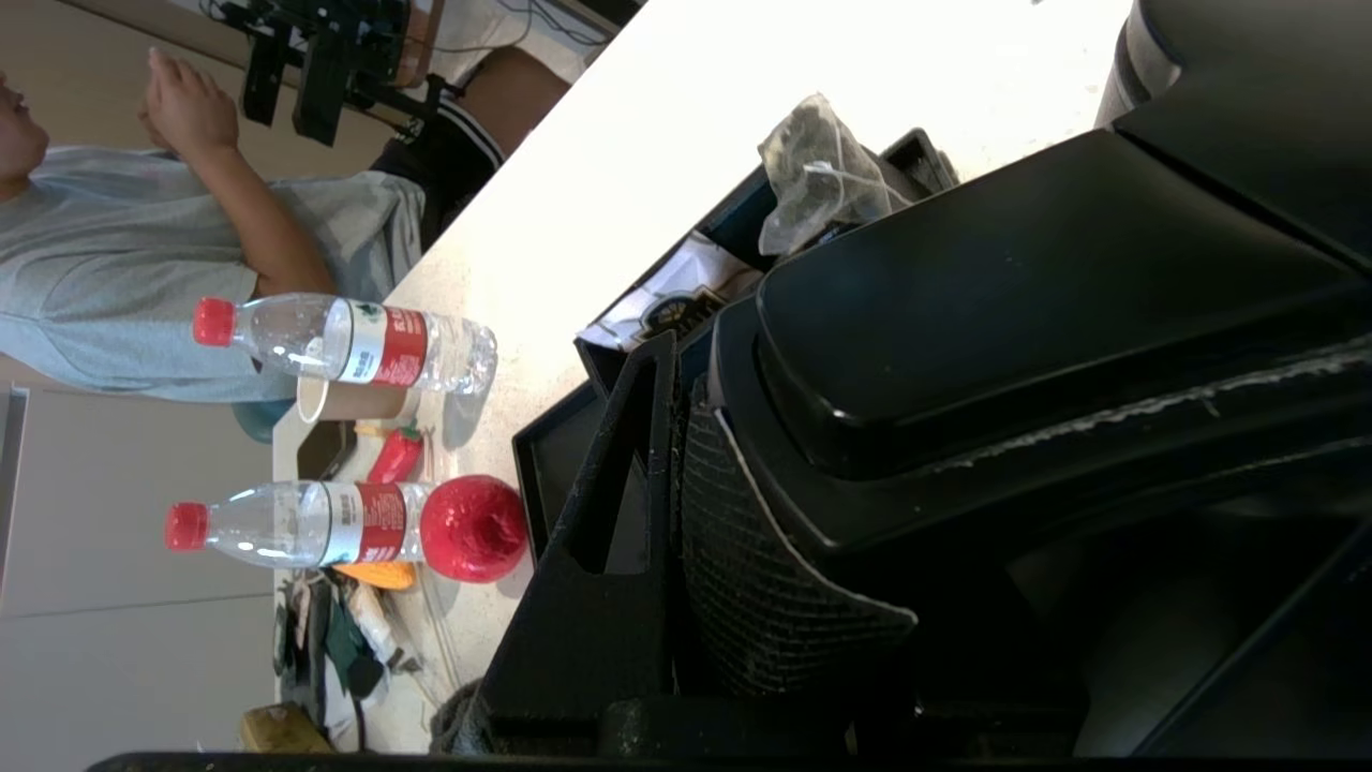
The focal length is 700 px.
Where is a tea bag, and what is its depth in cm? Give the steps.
Location: (820, 172)
Edges: (759, 251), (863, 145)
Size in the image = sqrt((863 - 759)^2 + (251 - 145)^2) = 148 px
Physical size ≈ 5.1 cm
Distance from the camera = focal length * physical size / size in the image = 700 * 5.1 / 148 = 24.1 cm
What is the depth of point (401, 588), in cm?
64.7
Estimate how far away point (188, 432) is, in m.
1.863
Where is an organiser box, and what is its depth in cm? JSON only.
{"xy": [686, 309], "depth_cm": 32.4}
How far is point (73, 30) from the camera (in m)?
2.245
